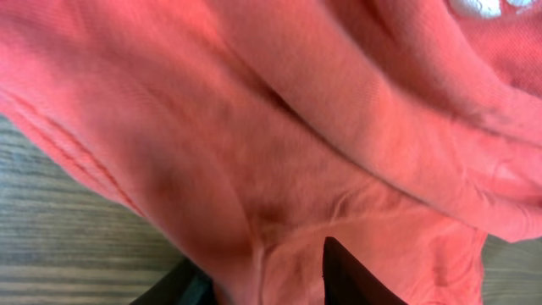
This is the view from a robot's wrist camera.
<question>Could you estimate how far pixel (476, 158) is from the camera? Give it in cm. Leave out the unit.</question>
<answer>15.0</answer>
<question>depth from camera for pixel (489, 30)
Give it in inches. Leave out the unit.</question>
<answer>4.7</answer>
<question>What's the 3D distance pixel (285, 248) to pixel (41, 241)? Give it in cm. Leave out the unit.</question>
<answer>7.9</answer>
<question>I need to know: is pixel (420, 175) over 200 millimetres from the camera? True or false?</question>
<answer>False</answer>
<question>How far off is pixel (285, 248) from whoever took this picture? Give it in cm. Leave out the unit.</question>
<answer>11.0</answer>
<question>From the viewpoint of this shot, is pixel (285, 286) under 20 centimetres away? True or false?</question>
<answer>True</answer>
